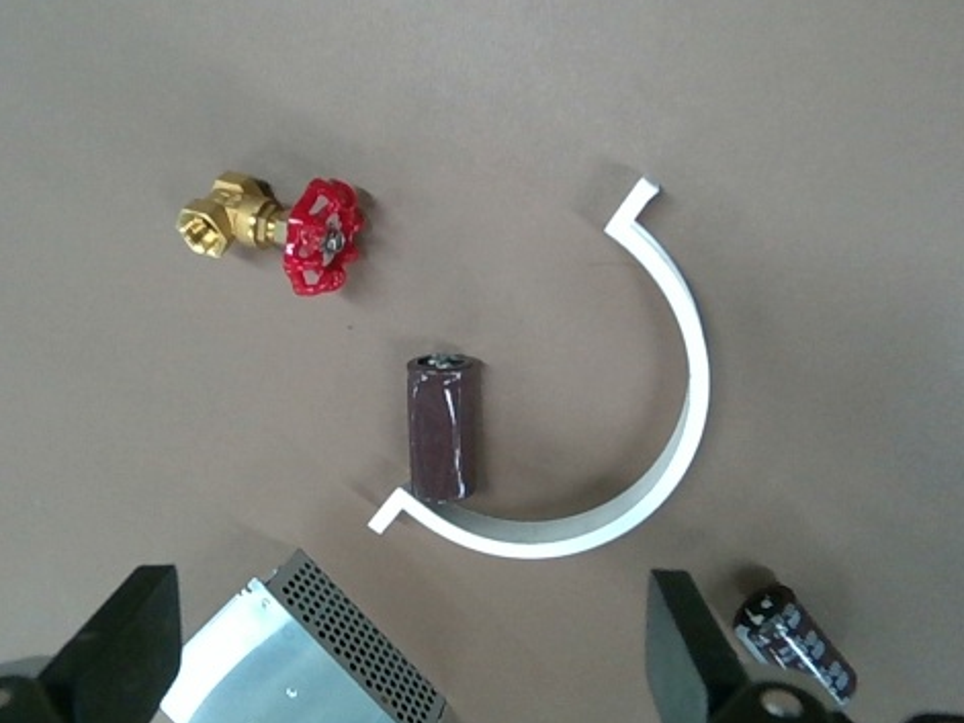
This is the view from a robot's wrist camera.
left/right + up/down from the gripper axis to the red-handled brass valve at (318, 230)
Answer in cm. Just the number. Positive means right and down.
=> -4.9, -8.1
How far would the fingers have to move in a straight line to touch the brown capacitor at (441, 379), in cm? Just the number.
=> 18.5
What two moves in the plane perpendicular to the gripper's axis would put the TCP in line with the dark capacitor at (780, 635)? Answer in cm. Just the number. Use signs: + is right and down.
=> 14.1, 8.5
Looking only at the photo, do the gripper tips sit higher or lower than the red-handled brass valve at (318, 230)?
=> lower
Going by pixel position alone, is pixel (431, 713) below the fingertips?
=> yes
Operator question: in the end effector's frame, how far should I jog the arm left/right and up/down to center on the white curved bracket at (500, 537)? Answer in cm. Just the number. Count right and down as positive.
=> 2.7, 5.6
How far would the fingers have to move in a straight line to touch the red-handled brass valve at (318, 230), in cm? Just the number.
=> 19.2
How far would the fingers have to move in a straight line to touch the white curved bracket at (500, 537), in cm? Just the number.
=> 19.8
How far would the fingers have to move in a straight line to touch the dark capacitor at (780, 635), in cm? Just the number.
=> 22.5
